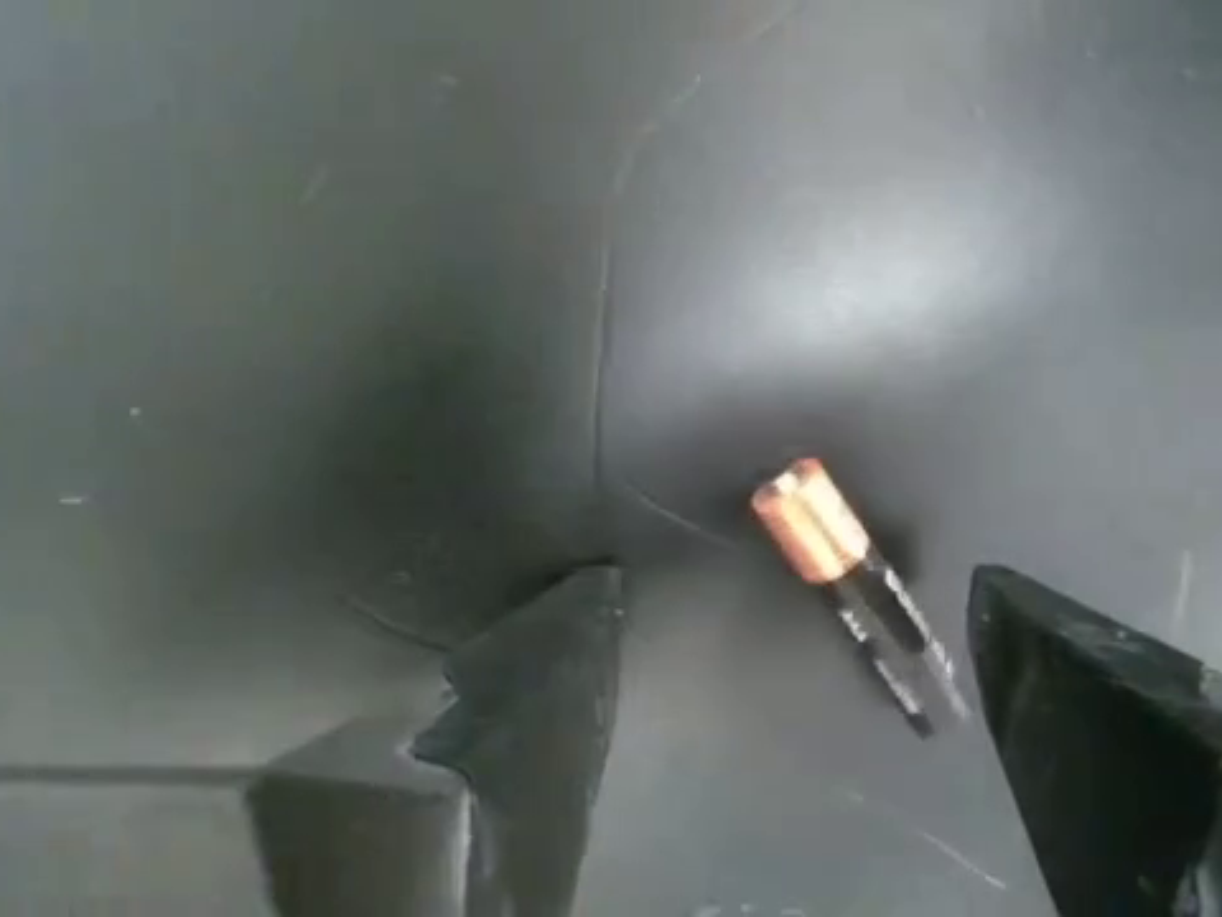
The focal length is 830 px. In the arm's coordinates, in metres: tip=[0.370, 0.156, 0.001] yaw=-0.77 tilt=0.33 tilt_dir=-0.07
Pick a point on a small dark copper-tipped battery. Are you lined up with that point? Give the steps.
Small dark copper-tipped battery: pixel (851, 584)
Going straight down, the gripper lands at: (780, 599)
Offset right in the picture ≈ 0.009 m
Offset up in the picture ≈ 0.003 m
Picture right, in the arm's axes = (cos(yaw), sin(yaw)) = (cos(-0.77), sin(-0.77)) = (0.718, -0.696)
Picture up, in the arm's axes = (-sin(yaw), cos(yaw)) = (0.696, 0.718)
Move = offset right * picture right + offset up * picture up = 0.009 * (0.718, -0.696) + 0.003 * (0.696, 0.718) = (0.009, -0.004) m
New position = tip + move = (0.370, 0.156) + (0.009, -0.004) = (0.379, 0.152) m
Length of the move = sqrt(0.009^2 + (-0.004)^2) = 0.010 m
Lined up (within 0.02 m)? 0.010 < 0.02, so yes
